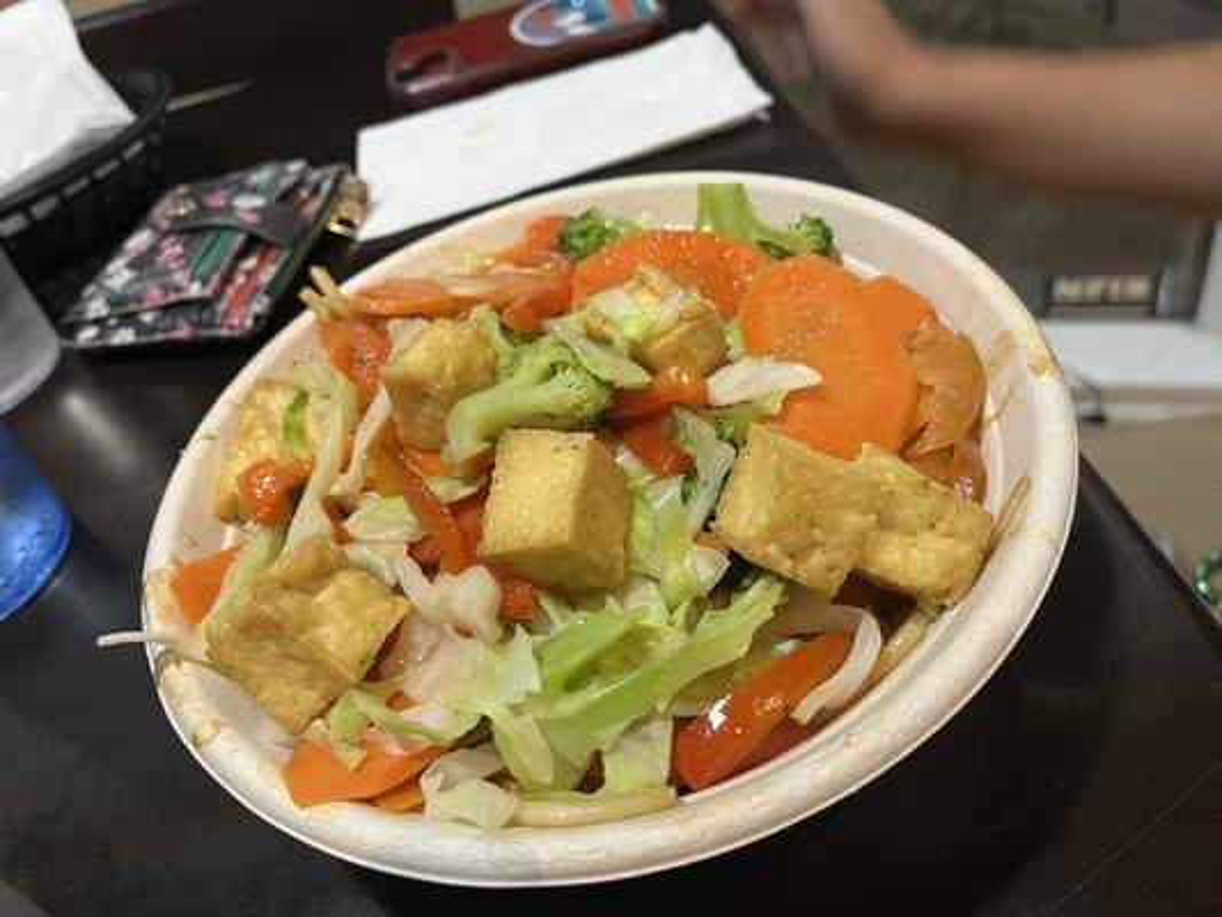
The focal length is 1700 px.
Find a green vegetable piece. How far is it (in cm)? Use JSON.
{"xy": [659, 675], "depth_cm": 36.3}
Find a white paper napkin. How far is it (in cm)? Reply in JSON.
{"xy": [553, 127], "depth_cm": 63.1}
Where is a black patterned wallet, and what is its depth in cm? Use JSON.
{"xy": [214, 255], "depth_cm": 57.5}
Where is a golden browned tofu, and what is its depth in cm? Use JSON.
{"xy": [303, 631], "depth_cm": 37.3}
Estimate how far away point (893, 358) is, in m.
0.404
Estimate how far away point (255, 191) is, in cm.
59.8
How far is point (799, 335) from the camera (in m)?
0.407
